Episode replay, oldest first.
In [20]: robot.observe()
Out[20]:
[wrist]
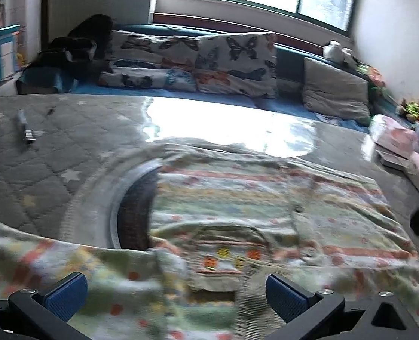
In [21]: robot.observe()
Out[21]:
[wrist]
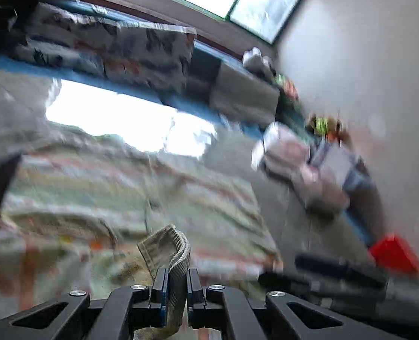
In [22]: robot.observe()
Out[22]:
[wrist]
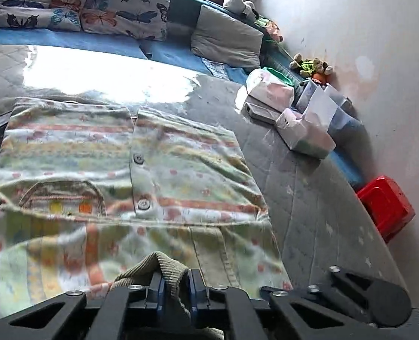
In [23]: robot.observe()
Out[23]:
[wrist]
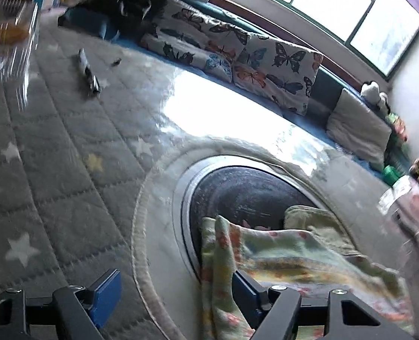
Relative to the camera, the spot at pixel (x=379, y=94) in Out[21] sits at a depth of 1.823 m.
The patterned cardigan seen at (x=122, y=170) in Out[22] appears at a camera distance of 0.302 m.
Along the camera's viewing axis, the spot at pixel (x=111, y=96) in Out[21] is 0.521 m out.
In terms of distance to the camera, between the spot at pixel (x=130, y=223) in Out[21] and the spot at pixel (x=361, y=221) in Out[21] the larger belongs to the spot at pixel (x=361, y=221) in Out[21].
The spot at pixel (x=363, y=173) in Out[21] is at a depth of 1.788 m.
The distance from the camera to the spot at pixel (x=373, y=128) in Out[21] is 1.828 m.
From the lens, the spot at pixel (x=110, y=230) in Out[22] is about 0.217 m away.
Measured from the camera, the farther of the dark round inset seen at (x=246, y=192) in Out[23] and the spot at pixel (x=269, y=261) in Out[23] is the dark round inset seen at (x=246, y=192) in Out[23].
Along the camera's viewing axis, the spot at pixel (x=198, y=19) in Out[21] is 2.438 m out.
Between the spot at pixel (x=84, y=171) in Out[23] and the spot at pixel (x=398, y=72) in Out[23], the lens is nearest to the spot at pixel (x=84, y=171) in Out[23].
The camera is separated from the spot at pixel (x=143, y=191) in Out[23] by 0.235 m.
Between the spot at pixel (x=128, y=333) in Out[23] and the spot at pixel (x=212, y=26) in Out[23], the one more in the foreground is the spot at pixel (x=128, y=333) in Out[23].
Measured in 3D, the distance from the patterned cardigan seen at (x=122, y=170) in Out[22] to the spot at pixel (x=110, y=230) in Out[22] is 0.100 m.
